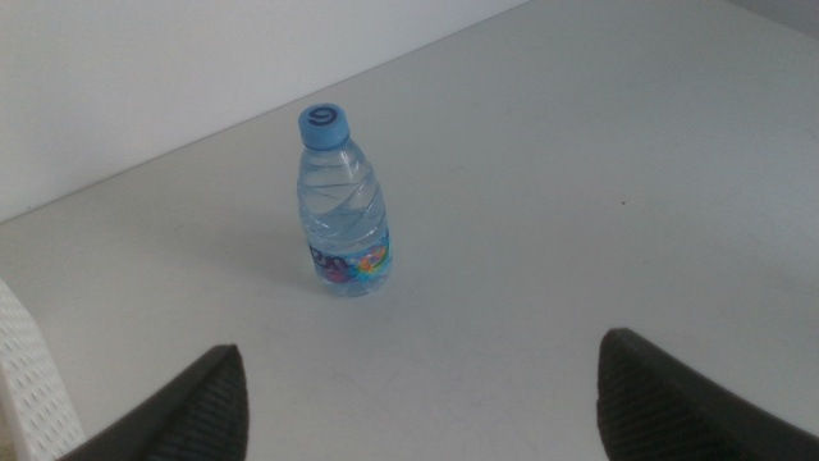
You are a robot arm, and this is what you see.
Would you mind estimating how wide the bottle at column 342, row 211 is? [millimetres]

Roughly 62 millimetres

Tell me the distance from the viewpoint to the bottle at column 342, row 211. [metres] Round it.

Roughly 0.42 metres

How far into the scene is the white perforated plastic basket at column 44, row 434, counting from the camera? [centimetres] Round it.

Roughly 35 centimetres

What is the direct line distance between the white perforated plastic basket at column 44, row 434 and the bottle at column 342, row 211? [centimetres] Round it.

Roughly 23 centimetres

